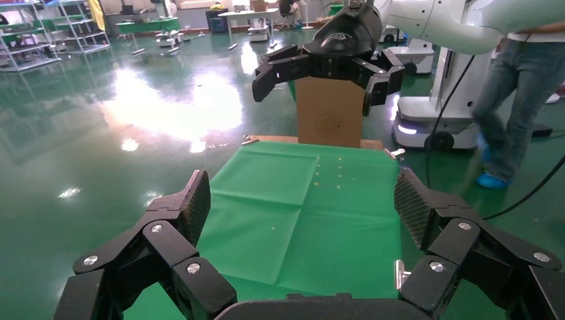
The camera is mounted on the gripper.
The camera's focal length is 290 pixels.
### What's the camera's distance to the spot at pixel 222,296 (millimeters)?
77

### does the camera sit more than 180 mm from the spot at pixel 166,209
No.

### How far away from the viewer does the spot at pixel 295,241 sit (millimeters)?
722

### More than 1300 mm between the camera and the spot at pixel 272,249?
No.

### Depth of the spot at pixel 346,91 from the viewer (millimeters)?
1679

### need distance the spot at pixel 222,296 to the spot at pixel 346,91
(in millimeters)
1708

### Could you estimate how far the spot at pixel 364,159 is from the camera (millimeters)?
1042

### Compute the depth of the spot at pixel 317,164 in camera coordinates. (in millimeters)
1006

